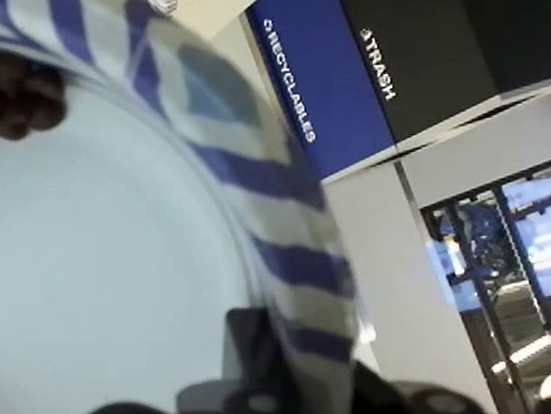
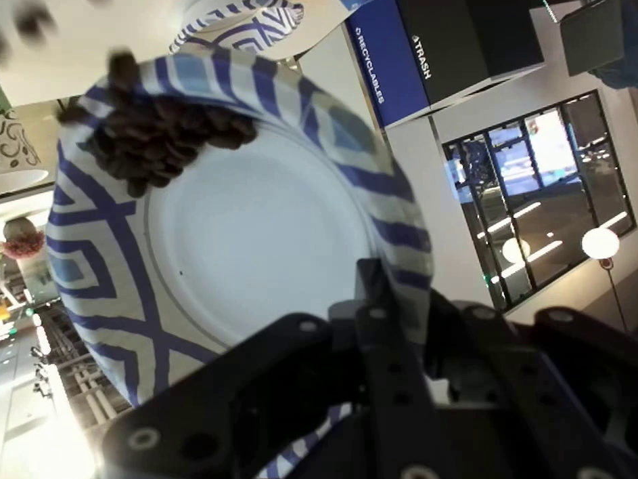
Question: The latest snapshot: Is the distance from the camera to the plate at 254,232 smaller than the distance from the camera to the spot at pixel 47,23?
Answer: yes

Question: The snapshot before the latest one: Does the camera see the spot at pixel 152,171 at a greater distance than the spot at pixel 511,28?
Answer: no

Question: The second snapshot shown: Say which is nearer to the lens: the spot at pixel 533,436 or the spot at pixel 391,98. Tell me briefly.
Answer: Should be the spot at pixel 533,436.

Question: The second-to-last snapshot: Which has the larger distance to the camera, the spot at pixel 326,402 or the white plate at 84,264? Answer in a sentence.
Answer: The white plate at 84,264 is the more distant one.

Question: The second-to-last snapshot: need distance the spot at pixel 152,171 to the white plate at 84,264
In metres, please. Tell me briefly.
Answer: ~0.03 metres

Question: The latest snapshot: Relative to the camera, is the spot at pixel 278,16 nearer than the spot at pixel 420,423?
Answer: no

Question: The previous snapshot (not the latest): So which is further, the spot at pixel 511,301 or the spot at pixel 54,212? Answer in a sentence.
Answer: The spot at pixel 511,301 sits farther back.

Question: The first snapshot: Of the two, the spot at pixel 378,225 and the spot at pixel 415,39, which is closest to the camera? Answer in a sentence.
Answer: The spot at pixel 415,39 is closer.

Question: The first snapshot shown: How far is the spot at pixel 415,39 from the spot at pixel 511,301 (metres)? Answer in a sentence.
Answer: I'd say 2.18 metres.

